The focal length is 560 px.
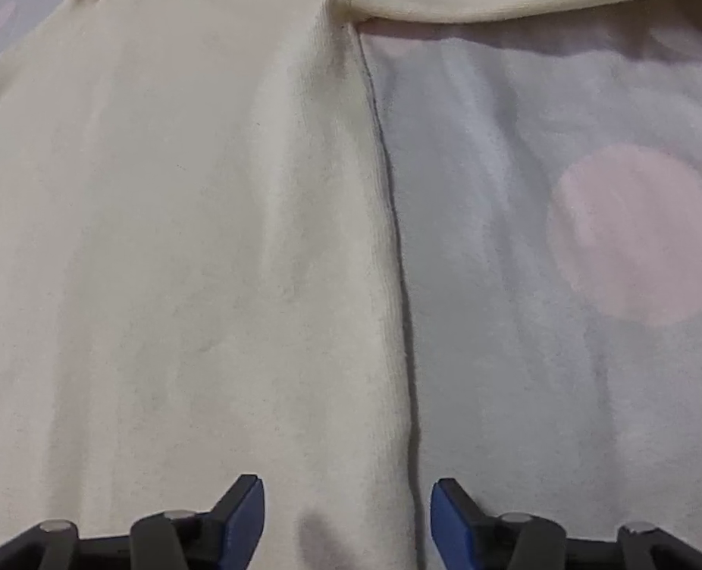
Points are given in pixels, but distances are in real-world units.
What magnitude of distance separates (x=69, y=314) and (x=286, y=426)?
136 mm

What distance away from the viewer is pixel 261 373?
0.203 m

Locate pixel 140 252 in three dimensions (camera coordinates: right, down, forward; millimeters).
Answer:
(-98, -17, 253)

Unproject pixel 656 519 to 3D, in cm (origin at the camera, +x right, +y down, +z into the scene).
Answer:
(9.1, 6.6, 13.9)

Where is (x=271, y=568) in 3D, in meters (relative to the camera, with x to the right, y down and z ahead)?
(-0.027, 0.094, 0.171)

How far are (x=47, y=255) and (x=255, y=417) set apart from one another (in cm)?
17.1

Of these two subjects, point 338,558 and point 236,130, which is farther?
point 236,130

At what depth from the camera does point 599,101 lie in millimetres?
207

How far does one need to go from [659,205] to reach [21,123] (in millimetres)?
414

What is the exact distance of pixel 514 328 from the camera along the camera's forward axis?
181 millimetres

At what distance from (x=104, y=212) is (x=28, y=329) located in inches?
2.88

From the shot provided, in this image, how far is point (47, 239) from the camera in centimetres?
28.8

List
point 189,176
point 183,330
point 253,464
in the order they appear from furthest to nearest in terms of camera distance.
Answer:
point 189,176
point 183,330
point 253,464

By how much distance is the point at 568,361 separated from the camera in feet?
0.559

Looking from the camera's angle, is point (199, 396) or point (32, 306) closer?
point (199, 396)

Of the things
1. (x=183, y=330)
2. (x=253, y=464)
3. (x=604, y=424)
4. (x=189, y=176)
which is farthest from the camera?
(x=189, y=176)

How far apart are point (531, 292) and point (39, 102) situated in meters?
0.377

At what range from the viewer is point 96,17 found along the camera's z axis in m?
0.398

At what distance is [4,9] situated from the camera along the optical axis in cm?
55.6

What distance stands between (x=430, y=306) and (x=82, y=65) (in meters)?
0.331

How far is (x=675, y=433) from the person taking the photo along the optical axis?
148 millimetres

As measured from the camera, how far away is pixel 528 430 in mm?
166

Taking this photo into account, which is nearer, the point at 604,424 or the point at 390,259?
the point at 604,424
